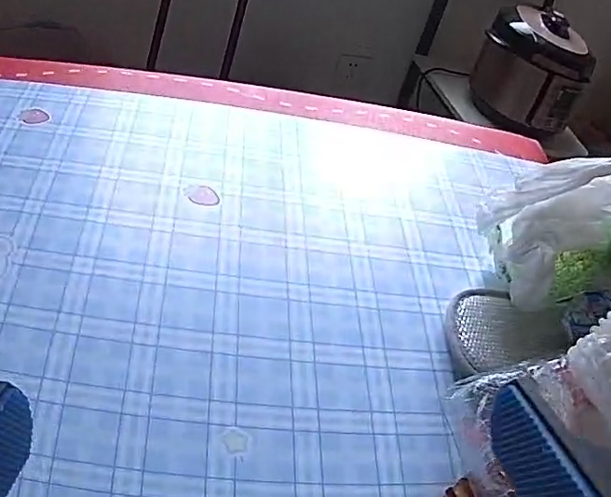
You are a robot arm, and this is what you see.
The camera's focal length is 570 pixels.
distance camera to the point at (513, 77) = 120.7 cm
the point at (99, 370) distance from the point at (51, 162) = 20.2 cm
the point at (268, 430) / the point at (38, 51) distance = 115.4 cm
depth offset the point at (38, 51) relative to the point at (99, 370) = 82.8 cm
